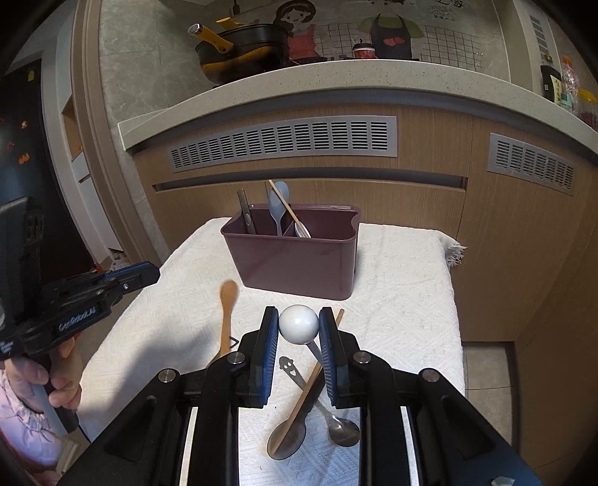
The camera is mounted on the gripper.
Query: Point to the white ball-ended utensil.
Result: <299, 323>
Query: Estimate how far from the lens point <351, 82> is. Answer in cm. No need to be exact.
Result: 30 cm
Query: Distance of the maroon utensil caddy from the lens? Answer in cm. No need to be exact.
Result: 30 cm
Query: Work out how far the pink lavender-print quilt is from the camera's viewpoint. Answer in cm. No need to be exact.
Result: I can't spot any pink lavender-print quilt.
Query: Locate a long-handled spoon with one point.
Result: <296, 435>
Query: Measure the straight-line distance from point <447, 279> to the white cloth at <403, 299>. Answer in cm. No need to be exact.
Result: 9 cm
